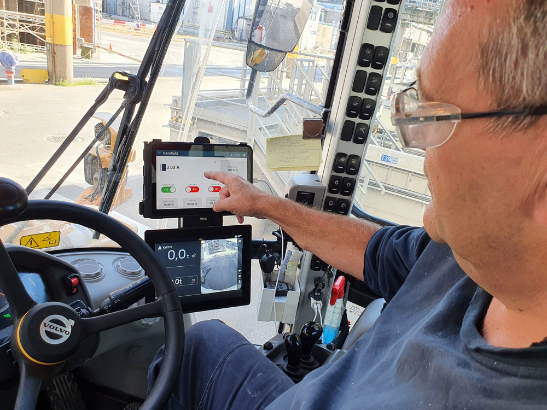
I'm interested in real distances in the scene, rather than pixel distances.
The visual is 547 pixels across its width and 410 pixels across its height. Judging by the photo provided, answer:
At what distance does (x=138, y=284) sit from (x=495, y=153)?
96 cm

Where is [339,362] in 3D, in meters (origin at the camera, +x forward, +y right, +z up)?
(0.85, 0.14, -0.32)

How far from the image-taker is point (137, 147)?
49.3 inches

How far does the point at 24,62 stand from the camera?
3.67 ft

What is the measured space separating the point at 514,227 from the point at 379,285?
639mm

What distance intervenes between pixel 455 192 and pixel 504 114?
0.13m

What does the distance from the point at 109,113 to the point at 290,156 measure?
620 millimetres

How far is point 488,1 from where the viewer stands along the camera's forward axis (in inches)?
19.6

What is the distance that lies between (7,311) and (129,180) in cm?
49

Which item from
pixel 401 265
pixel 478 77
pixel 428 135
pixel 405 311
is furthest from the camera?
pixel 401 265

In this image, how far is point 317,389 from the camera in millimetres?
808

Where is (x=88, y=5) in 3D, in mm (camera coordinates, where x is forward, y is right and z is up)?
(1106, -495, 534)

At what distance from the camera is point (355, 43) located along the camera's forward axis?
4.63ft

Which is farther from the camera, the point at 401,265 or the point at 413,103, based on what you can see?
the point at 401,265

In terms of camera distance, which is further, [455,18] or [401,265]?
[401,265]

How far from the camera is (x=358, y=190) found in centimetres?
172

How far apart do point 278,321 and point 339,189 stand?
0.63 metres

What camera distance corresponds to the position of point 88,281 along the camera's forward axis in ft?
4.28

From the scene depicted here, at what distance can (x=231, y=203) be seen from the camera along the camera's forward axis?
4.25ft

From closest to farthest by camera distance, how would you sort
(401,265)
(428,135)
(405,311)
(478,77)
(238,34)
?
1. (478,77)
2. (428,135)
3. (405,311)
4. (401,265)
5. (238,34)

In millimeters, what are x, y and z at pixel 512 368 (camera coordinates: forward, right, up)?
(555, 321, -220)

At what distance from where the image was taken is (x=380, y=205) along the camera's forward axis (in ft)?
5.90

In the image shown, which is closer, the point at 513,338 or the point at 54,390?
the point at 513,338
